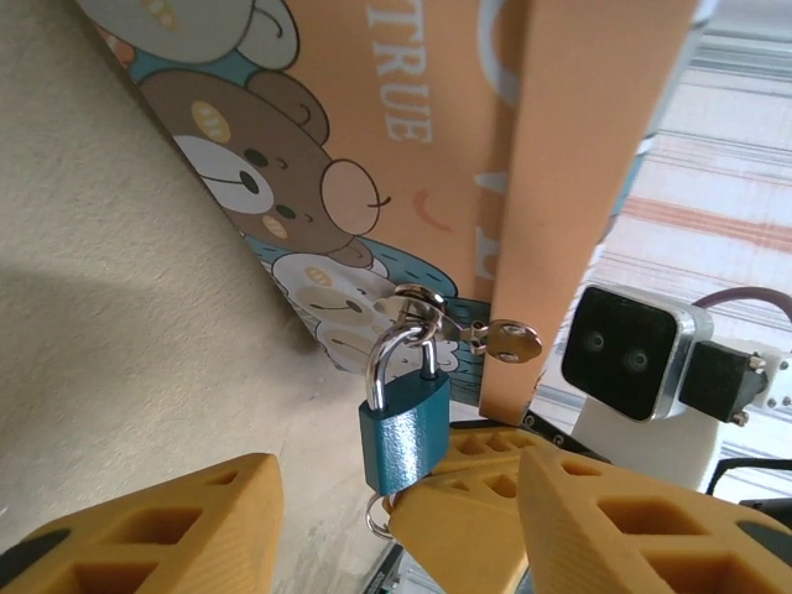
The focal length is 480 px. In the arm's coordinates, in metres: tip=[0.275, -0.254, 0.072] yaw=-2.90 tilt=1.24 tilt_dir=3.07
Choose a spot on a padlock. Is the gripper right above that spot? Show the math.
Padlock: pixel (405, 436)
Spot straight below the gripper: (158, 386)
Offset right in the image ≈ 0.014 m
Offset up in the image ≈ -0.011 m
Image right, in the arm's axes = (cos(yaw), sin(yaw)) = (cos(-2.90), sin(-2.90)) = (-0.971, -0.239)
Image up, in the arm's axes = (-sin(yaw), cos(yaw)) = (0.239, -0.971)
Move = offset right × image right + offset up × image up = 0.014 × (-0.971, -0.239) + (-0.011) × (0.239, -0.971) = (-0.016, 0.007) m
Goal = tip + move = (0.275, -0.254) + (-0.016, 0.007) = (0.259, -0.247) m
Distance to move = √((-0.016)² + 0.007²) = 0.017 m
Lined up (within 0.02 m)? 0.017 < 0.02, so yes
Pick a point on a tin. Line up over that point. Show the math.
Tin: pixel (371, 111)
Spot straight below the gripper: (158, 386)
Offset right in the image ≈ 0.015 m
Offset up in the image ≈ 0.062 m
Image right, in the arm's axes = (cos(yaw), sin(yaw)) = (cos(-2.90), sin(-2.90)) = (-0.971, -0.239)
Image up, in the arm's axes = (-sin(yaw), cos(yaw)) = (0.239, -0.971)
Move = offset right × image right + offset up × image up = 0.015 × (-0.971, -0.239) + 0.062 × (0.239, -0.971) = (0.000, -0.064) m
Goal = tip + move = (0.275, -0.254) + (0.000, -0.064) = (0.275, -0.318) m
Distance to move = √(0.000² + (-0.064)²) = 0.064 m
Already lined up (within 0.02 m)? 0.064 ≥ 0.02, so no
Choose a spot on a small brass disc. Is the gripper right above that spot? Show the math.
Small brass disc: pixel (511, 340)
Spot straight below the gripper: (158, 386)
Offset right in the image ≈ 0.033 m
Offset up in the image ≈ 0.008 m
Image right, in the arm's axes = (cos(yaw), sin(yaw)) = (cos(-2.90), sin(-2.90)) = (-0.971, -0.239)
Image up, in the arm's axes = (-sin(yaw), cos(yaw)) = (0.239, -0.971)
Move = offset right × image right + offset up × image up = 0.033 × (-0.971, -0.239) + 0.008 × (0.239, -0.971) = (-0.030, -0.016) m
Goal = tip + move = (0.275, -0.254) + (-0.030, -0.016) = (0.245, -0.270) m
Distance to move = √((-0.030)² + (-0.016)²) = 0.034 m
Lined up (within 0.02 m)? 0.034 ≥ 0.02, so no
